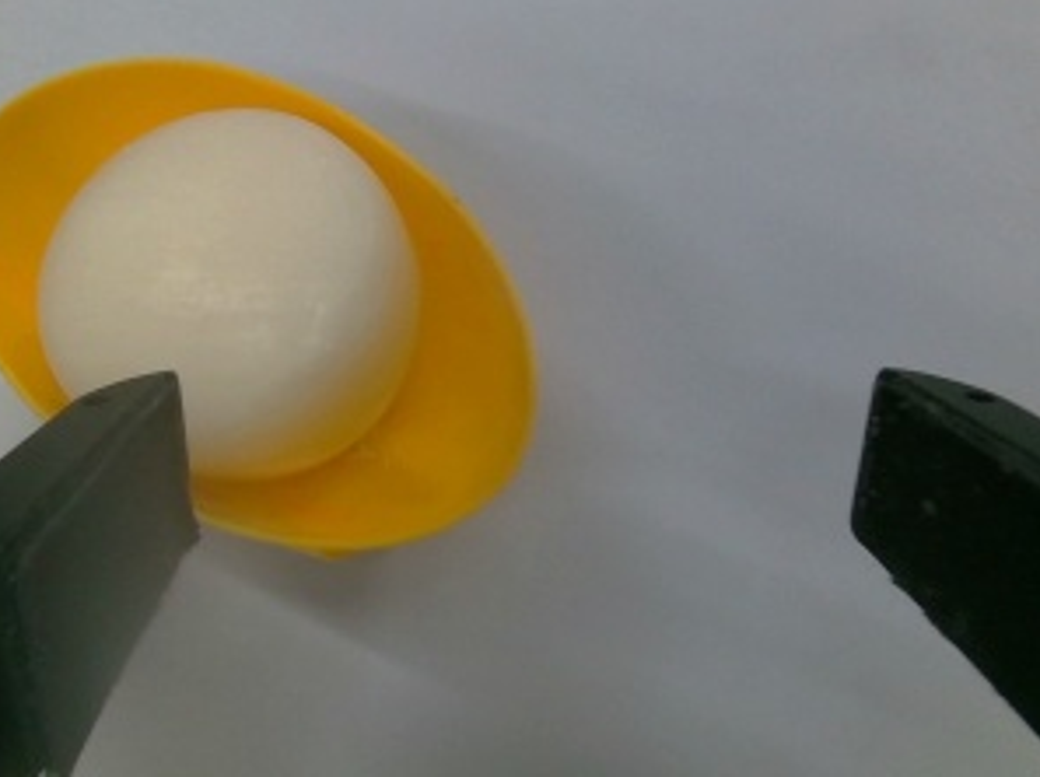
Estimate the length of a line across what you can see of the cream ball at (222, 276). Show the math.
Actual size ≈ 6.5 cm
Edge pixels: (82, 191), (399, 385)
Apparent size = sqrt((399 - 82)^2 + (385 - 191)^2) = 372 px
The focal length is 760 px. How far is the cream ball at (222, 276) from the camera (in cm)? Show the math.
Distance = focal length * actual size / apparent size = 760 * 6.5 / 372 = 13.3 cm
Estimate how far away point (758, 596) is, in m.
0.16
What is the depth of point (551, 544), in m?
0.17
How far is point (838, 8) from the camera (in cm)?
19.7
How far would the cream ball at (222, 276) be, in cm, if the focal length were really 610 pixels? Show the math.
Distance = focal length * actual size / apparent size = 610 * 6.5 / 372 = 10.7 cm
